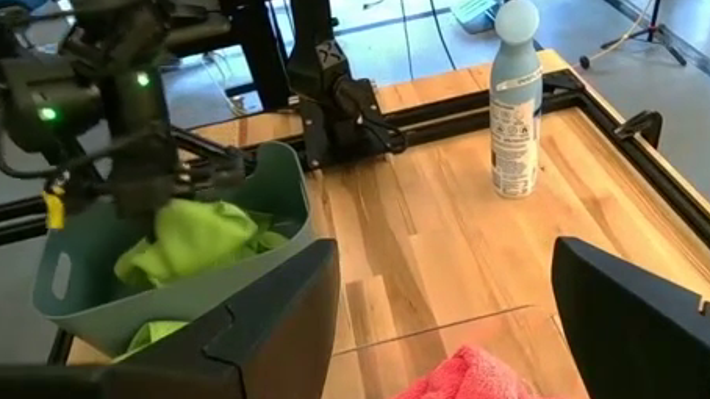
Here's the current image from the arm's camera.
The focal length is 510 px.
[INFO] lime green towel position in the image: [191, 238]
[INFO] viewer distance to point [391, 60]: 2743 mm
